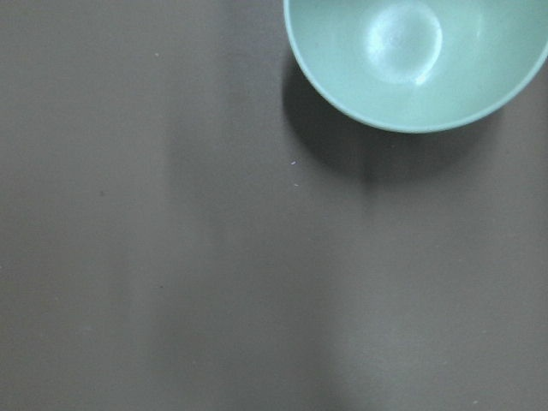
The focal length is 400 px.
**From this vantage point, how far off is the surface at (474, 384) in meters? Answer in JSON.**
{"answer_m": 0.245}

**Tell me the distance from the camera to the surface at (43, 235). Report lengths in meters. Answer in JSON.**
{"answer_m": 0.272}

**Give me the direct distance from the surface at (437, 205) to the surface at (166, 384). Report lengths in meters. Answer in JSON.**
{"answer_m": 0.212}

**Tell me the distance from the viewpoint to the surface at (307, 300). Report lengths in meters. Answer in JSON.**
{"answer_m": 0.254}

